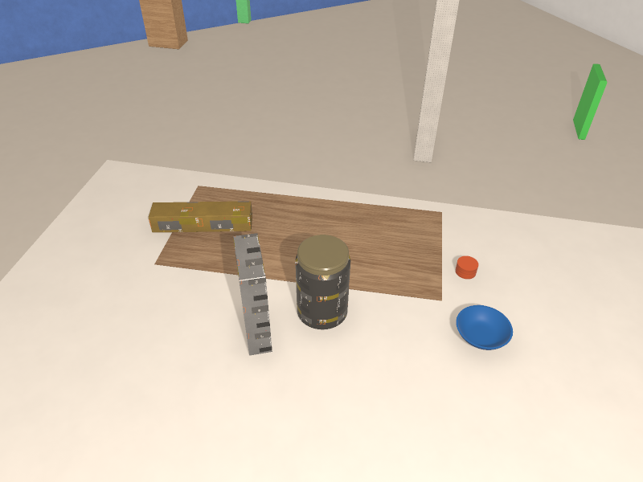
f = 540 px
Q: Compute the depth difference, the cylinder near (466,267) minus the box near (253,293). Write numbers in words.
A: twenty-one centimetres
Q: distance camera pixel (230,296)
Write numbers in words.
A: ninety-four centimetres
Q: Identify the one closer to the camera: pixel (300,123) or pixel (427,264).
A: pixel (427,264)
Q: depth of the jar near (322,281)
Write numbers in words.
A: eighty centimetres
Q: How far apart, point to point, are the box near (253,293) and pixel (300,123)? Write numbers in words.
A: two hundred twenty-eight centimetres
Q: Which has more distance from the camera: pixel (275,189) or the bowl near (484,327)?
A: pixel (275,189)
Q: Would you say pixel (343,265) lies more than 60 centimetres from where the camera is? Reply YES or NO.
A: YES
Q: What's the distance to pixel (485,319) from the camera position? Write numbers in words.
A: eighty-nine centimetres
